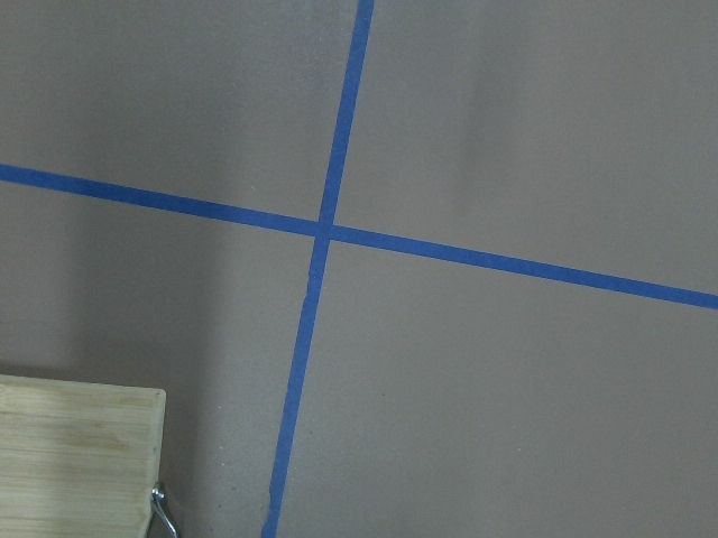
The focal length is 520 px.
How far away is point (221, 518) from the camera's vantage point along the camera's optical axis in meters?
0.352

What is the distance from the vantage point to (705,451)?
386 millimetres

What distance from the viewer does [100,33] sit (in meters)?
0.314

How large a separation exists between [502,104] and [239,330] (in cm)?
22.9

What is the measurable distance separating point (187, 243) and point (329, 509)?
0.206m

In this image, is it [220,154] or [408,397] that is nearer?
[220,154]

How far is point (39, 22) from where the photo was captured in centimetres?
31.0

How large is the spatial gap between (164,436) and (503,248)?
0.853ft

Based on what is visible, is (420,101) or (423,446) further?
(423,446)

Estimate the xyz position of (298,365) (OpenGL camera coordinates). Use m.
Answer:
(-0.040, -0.066, -0.348)

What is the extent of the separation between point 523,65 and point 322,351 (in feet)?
0.763

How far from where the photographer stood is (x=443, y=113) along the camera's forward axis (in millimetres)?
340

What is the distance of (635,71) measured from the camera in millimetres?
350

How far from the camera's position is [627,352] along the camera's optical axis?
1.218ft

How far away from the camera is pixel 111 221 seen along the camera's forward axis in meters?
0.326

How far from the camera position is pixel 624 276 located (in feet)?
1.197

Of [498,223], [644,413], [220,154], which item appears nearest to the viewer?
[220,154]

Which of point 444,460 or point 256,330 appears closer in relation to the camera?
point 256,330

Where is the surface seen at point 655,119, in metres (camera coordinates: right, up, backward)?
(0.204, 0.102, -0.355)

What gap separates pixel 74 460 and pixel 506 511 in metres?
0.294

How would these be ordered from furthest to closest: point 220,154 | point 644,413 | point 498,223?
point 644,413 > point 498,223 > point 220,154

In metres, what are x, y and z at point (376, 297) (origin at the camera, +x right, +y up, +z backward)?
(0.012, -0.020, -0.348)

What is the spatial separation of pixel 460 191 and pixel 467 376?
128 mm
